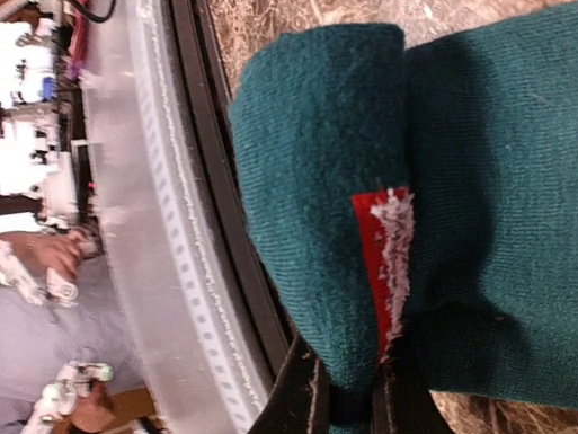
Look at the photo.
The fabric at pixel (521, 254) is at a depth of sixty-four millimetres.
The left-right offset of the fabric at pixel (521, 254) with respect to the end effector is thirty millimetres to the right.
